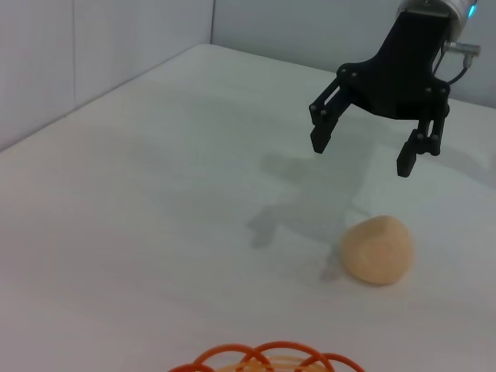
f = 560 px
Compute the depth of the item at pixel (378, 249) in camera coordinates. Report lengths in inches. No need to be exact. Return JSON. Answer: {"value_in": 17}
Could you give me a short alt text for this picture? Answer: A black robotic gripper hovers over a white surface with a rounded tan object on it and curved orange strands at the bottom edge.
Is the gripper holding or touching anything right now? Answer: No, its fingers are open and empty, not touching anything.
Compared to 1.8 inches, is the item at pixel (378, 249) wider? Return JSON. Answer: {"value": true}
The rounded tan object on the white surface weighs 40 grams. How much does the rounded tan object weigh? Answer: 40 grams
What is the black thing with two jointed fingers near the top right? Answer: It is a robot gripper, hanging open above the white surface.
